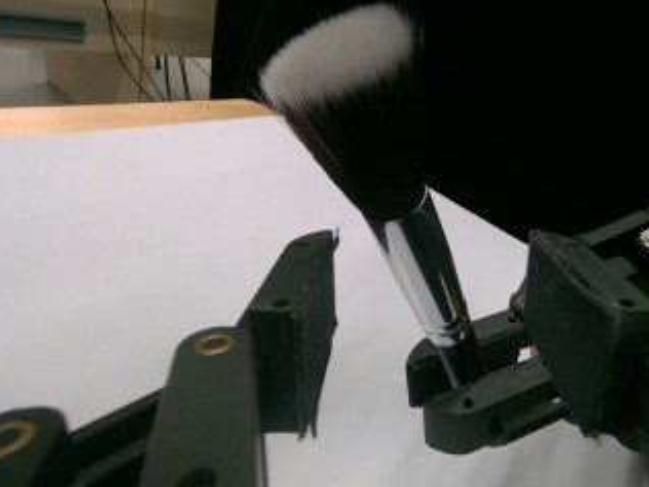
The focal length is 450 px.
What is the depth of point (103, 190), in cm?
32.9
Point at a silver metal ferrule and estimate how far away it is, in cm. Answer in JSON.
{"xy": [411, 241], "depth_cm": 8.7}
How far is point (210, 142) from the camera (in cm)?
44.7
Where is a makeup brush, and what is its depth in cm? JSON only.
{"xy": [339, 79], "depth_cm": 6.4}
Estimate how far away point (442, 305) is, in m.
0.103
